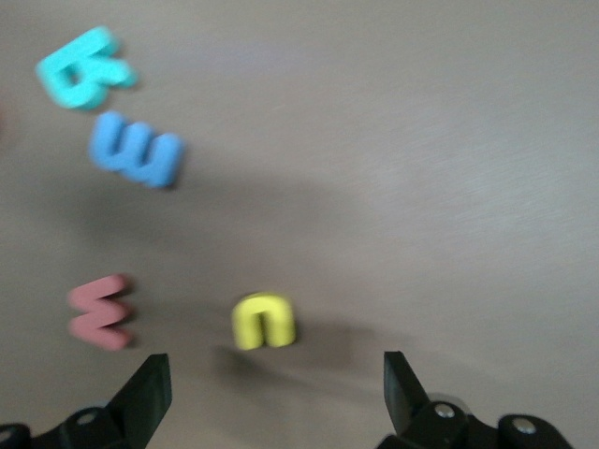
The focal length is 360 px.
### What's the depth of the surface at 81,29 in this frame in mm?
164

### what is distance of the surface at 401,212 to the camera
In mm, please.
165

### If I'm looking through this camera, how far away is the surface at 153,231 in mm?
171

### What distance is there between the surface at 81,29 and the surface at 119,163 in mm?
65

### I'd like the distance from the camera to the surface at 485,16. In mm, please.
155

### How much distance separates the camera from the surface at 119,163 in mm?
161

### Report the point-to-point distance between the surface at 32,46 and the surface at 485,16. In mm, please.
205

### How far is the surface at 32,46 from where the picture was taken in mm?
166

